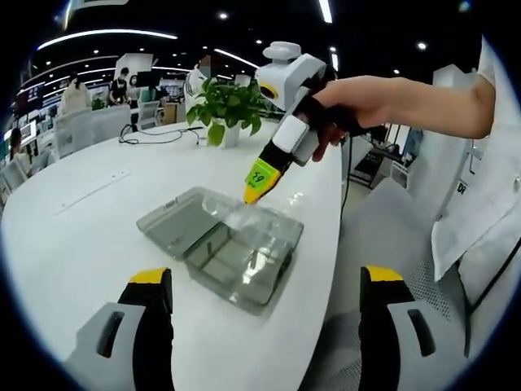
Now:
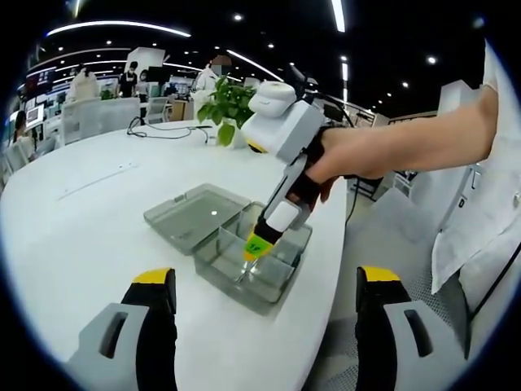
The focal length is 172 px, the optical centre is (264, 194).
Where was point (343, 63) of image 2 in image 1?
[333, 53]
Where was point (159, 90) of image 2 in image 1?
[149, 95]
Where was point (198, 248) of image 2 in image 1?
[189, 253]
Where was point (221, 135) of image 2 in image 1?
[211, 136]
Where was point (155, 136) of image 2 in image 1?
[147, 142]
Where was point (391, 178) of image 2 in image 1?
[388, 166]
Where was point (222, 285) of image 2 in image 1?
[215, 288]
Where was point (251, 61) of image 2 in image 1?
[240, 58]
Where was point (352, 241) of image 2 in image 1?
[347, 234]
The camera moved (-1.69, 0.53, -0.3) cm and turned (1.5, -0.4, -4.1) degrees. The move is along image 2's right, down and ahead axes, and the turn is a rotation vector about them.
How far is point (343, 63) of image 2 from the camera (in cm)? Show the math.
Match in image 1: (333, 53)
Lens distortion: too large to triangulate
Depth by eye ≈ 300.8 cm
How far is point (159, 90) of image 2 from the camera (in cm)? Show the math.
Match in image 1: (149, 95)
Lens distortion: too large to triangulate
Depth by eye ≈ 250.6 cm
